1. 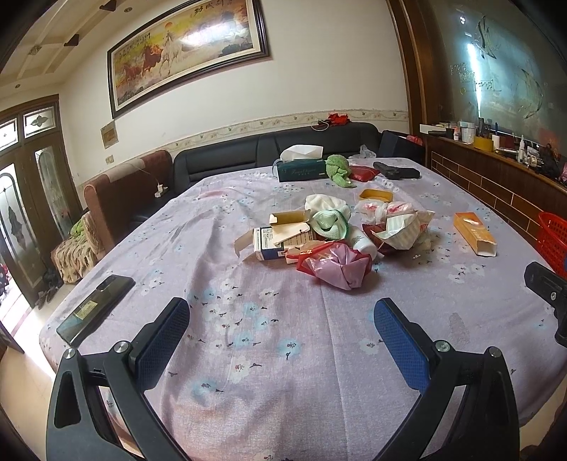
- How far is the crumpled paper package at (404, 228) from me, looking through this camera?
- Somewhere near 0.217 m.
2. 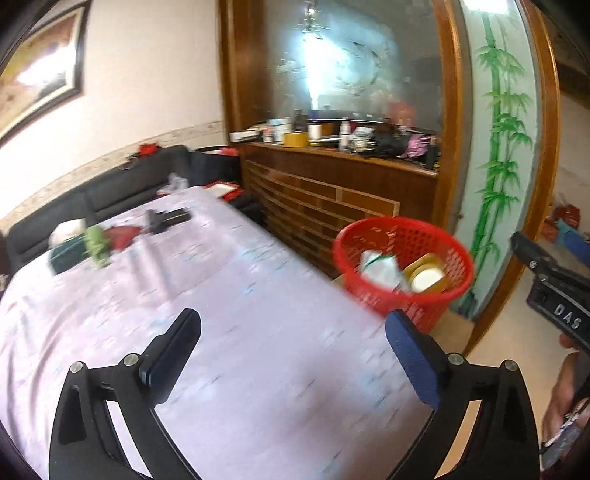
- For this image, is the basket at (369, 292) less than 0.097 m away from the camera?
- No.
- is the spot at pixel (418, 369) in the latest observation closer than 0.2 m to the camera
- Yes.
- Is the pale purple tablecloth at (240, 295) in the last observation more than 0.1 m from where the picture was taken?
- Yes.
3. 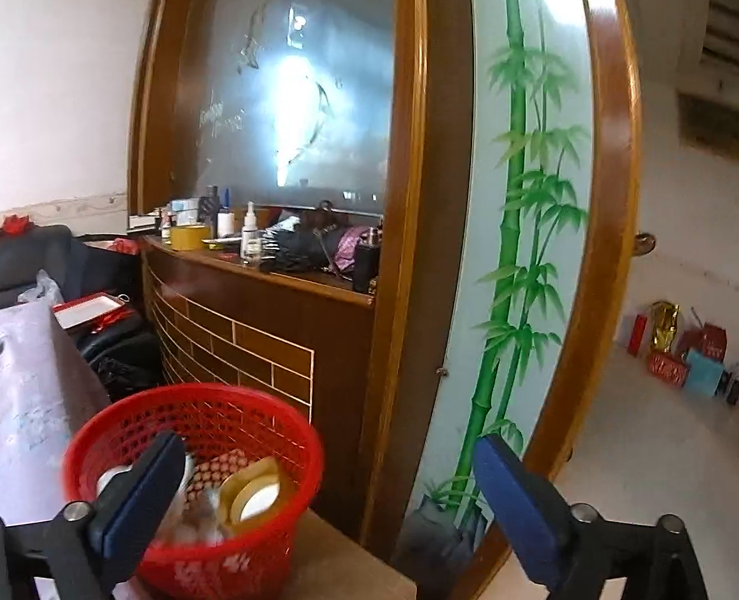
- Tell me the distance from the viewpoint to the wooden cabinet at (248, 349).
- The camera is 0.655 m from the wooden cabinet at (248, 349).
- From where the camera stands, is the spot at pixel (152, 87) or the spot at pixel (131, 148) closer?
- The spot at pixel (152, 87).
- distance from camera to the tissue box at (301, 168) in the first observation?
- About 0.593 m.
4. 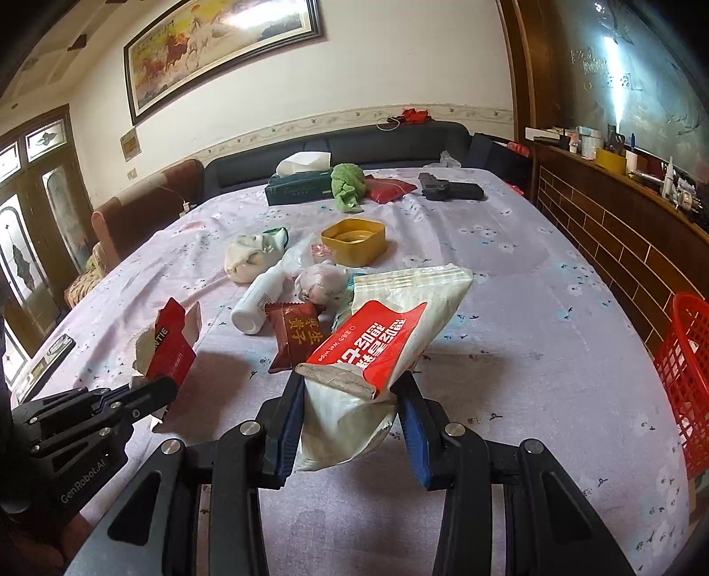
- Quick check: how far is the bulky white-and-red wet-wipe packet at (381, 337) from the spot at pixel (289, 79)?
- Best guess: 1.936 m.
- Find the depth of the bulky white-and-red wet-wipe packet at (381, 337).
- The bulky white-and-red wet-wipe packet at (381, 337) sits about 0.116 m away.
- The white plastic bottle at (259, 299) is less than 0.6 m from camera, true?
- Yes.
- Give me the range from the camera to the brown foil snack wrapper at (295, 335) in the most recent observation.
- The camera is 0.178 m from the brown foil snack wrapper at (295, 335) in the most recent observation.
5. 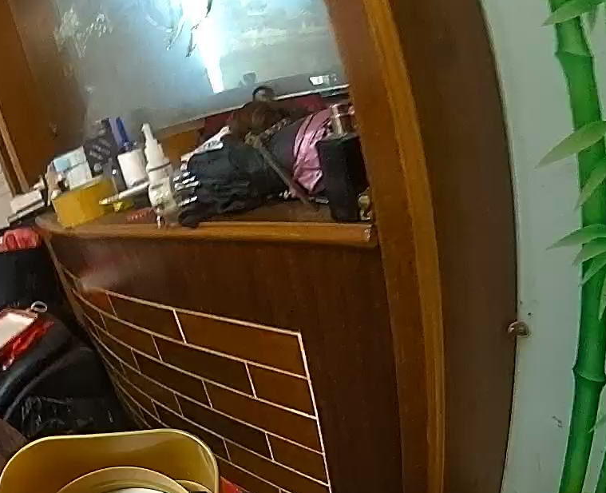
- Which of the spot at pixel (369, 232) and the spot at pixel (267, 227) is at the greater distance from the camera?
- The more distant is the spot at pixel (267, 227).
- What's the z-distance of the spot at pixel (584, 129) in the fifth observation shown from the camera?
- 0.333 m from the camera.
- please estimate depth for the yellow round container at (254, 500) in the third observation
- Approximately 0.255 m.
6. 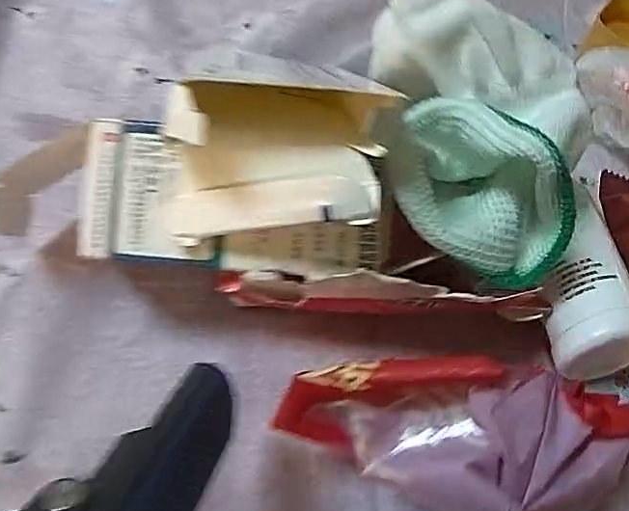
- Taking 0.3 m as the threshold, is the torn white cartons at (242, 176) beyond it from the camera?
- No.
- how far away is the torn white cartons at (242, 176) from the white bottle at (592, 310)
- Roughly 0.095 m.
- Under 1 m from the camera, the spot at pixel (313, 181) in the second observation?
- Yes.
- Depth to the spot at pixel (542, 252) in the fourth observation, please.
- Depth: 0.265 m.
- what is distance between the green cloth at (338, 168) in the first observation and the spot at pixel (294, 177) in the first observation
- Close to 0.126 m.
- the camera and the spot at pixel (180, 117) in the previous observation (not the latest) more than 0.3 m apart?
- Yes.
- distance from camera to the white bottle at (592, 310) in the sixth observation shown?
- It's roughly 0.143 m from the lens.
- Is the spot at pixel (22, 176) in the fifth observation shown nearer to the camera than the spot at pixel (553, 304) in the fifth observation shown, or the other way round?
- The spot at pixel (553, 304) in the fifth observation shown.
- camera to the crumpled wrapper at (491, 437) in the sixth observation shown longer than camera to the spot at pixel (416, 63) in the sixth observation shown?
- No.
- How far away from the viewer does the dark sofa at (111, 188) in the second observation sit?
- It's about 1.089 m away.
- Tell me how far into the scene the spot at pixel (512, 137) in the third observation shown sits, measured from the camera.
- Close to 0.445 m.
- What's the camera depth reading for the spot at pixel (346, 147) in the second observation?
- 0.650 m from the camera.
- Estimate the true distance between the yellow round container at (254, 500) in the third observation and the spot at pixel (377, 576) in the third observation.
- 0.173 m or so.
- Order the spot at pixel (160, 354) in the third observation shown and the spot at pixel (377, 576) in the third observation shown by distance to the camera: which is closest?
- The spot at pixel (377, 576) in the third observation shown is closer.
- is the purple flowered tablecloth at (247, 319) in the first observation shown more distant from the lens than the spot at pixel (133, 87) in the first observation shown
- No.
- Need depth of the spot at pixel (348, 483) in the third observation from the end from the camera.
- I'd estimate 0.124 m.
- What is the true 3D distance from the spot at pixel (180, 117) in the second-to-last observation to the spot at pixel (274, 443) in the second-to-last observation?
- Somewhere around 0.504 m.
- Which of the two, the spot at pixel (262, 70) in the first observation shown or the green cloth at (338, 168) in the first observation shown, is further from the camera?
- The spot at pixel (262, 70) in the first observation shown, it's more distant.
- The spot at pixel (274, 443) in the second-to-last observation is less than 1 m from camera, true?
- Yes.
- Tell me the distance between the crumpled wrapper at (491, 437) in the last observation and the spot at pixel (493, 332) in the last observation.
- My estimate is 0.067 m.
